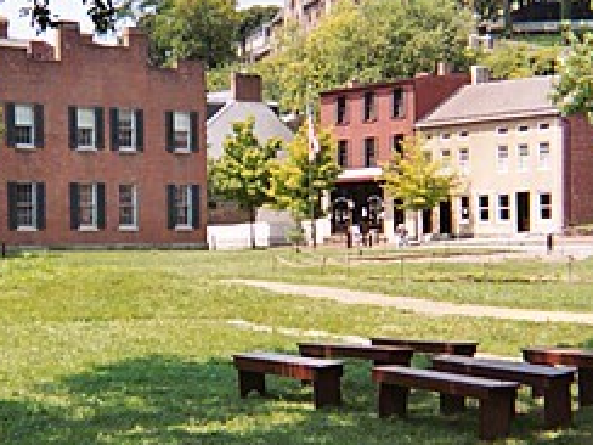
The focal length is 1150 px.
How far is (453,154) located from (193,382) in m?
50.7

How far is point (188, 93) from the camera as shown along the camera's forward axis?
48848 millimetres

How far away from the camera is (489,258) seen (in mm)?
39083

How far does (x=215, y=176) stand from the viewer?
5580 centimetres

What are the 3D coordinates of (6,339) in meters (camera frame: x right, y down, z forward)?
(-3.77, 1.52, 14.74)

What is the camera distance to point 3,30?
53652mm

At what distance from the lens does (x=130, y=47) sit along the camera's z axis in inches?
1858

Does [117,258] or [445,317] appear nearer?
[445,317]

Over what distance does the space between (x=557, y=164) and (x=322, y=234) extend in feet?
47.9

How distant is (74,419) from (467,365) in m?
3.12

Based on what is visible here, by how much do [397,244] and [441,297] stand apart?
36028 millimetres

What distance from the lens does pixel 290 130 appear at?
6972 cm

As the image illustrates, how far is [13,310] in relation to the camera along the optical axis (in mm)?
18145

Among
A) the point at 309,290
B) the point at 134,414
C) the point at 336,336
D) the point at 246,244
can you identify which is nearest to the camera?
the point at 134,414

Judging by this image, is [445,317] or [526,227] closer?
[445,317]

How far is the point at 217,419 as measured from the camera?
29.2 ft

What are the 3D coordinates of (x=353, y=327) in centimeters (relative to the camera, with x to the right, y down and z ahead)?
(79, 146, 1595)

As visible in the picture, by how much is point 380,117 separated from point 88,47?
74.1 ft

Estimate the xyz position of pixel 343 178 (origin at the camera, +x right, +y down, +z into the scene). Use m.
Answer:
(2.68, -2.48, 65.50)

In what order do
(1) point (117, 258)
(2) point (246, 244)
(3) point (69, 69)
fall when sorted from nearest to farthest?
(1) point (117, 258)
(3) point (69, 69)
(2) point (246, 244)

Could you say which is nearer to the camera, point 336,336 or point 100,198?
point 336,336

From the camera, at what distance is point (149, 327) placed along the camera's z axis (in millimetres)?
16058

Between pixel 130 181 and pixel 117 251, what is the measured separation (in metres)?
4.82
